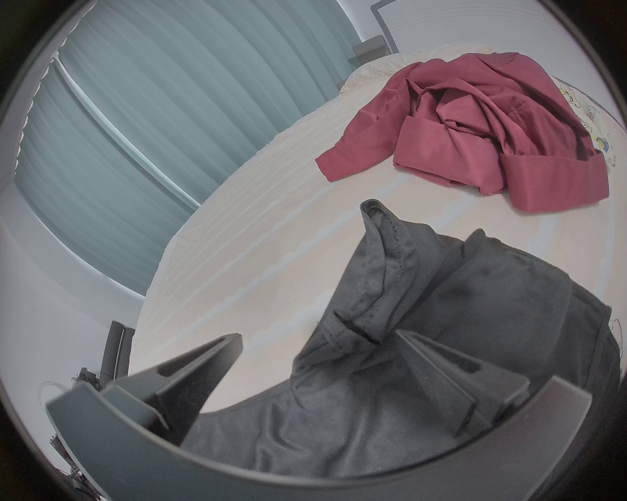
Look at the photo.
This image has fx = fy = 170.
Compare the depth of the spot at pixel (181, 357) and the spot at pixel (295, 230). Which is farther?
The spot at pixel (295, 230).
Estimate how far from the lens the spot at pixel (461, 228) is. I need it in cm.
11.3 centimeters.
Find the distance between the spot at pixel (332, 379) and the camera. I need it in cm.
9.8 centimeters.
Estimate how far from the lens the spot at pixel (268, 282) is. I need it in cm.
20.1 centimeters.
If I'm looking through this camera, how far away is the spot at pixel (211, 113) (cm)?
83.3 centimeters.
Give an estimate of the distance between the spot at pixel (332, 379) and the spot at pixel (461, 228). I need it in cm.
15.3 centimeters.
